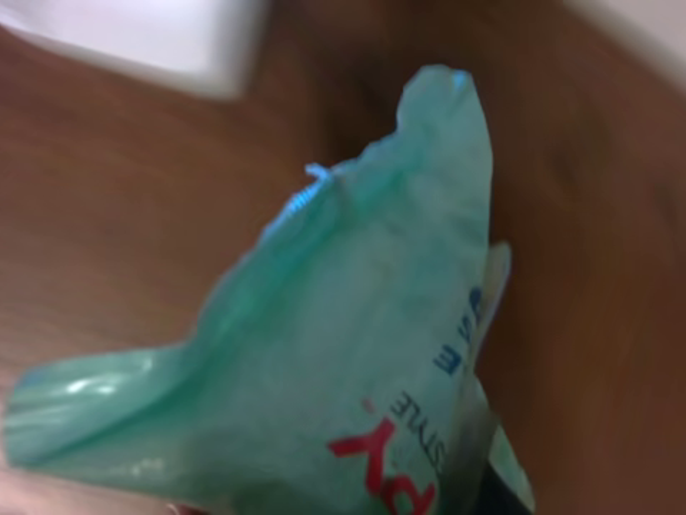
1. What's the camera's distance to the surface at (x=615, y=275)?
293 mm.
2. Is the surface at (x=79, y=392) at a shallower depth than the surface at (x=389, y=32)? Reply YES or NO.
YES.
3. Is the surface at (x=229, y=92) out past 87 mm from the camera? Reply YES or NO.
YES.
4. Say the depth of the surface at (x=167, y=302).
212 mm.
